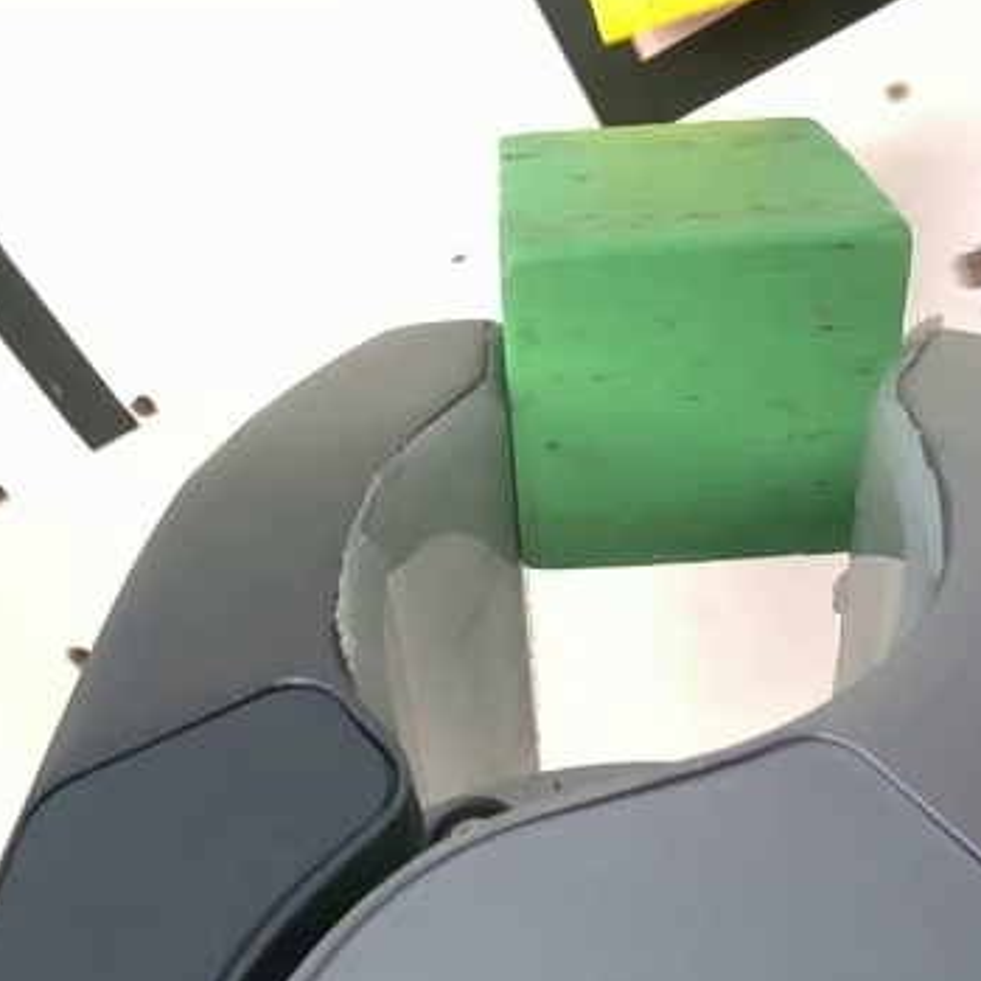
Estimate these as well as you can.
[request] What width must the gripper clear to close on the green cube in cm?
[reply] 3.7
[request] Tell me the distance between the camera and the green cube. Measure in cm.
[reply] 10.1
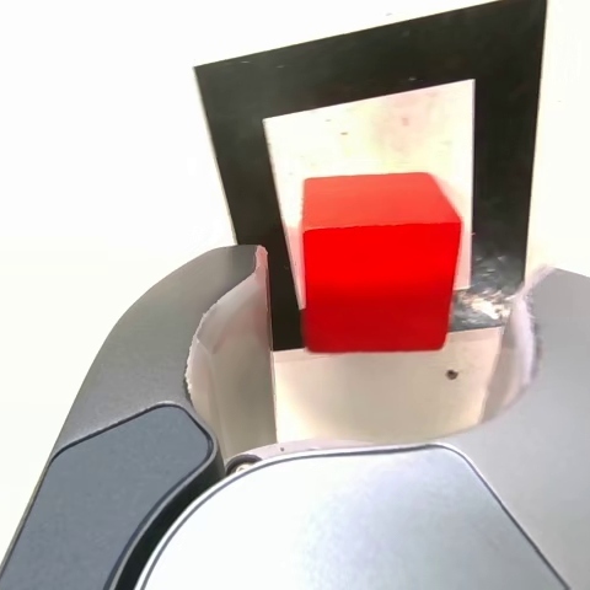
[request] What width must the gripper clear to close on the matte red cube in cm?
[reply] 3.9
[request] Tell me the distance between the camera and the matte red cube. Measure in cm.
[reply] 12.0
